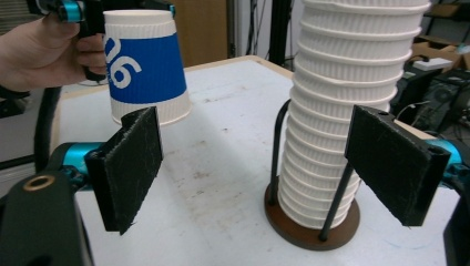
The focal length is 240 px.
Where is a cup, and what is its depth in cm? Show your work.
Position in the image: (144, 63)
Edge pixels: (108, 71), (180, 62)
Size in pixels = sqrt((180 - 108)^2 + (71 - 62)^2) = 73 px
True size: about 6.1 cm
Depth = focal length * true size / size in pixels = 240 * 6.1 / 73 = 20.1 cm
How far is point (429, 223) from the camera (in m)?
0.263
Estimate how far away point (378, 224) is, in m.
0.264
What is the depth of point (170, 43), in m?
0.204
